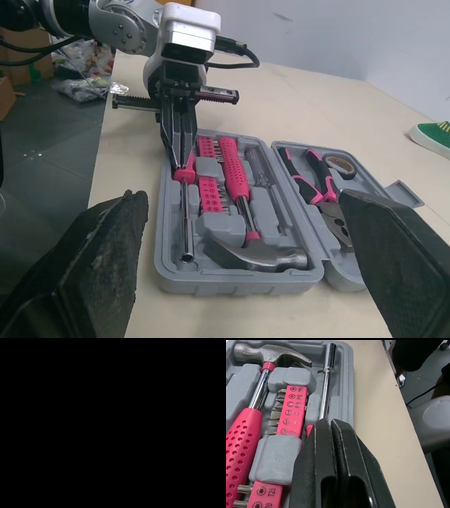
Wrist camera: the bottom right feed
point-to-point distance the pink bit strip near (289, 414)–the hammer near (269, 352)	0.08 meters
